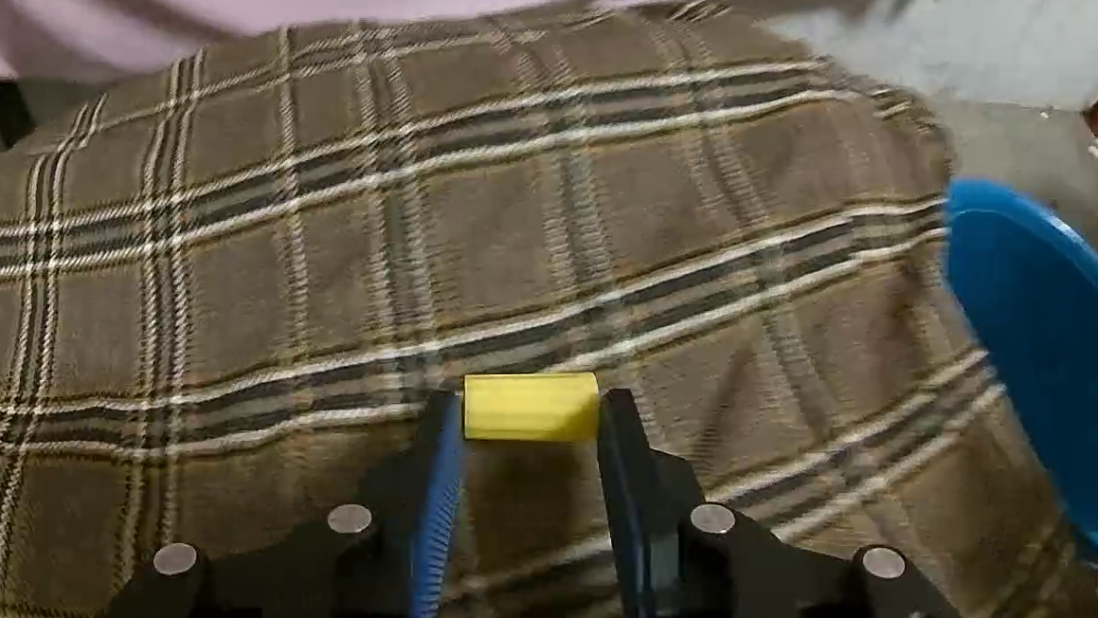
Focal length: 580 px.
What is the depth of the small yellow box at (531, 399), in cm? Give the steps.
Real span: about 1.5 cm
Edge pixels: (531, 373), (531, 442)
Span in the image = 442 - 373 = 69 px
Depth = focal length * real span / span in the image = 580 * 1.5 / 69 = 12.6 cm
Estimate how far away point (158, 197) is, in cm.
16.0
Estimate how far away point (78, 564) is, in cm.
9.2
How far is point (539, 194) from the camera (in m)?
0.165
